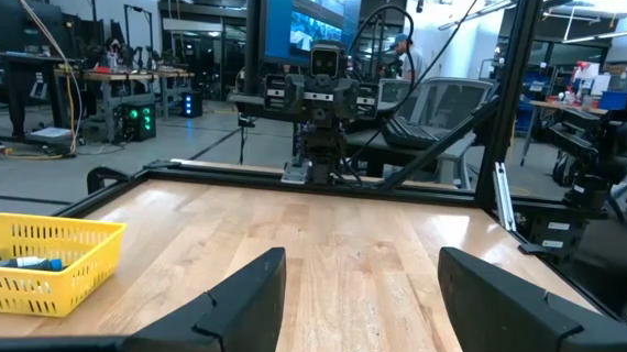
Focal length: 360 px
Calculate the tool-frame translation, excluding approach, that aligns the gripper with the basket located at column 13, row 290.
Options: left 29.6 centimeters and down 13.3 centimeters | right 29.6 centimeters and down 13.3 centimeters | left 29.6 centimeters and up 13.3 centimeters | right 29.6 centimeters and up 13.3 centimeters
left 29.6 centimeters and down 13.3 centimeters

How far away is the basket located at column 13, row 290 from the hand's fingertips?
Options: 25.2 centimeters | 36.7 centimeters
36.7 centimeters

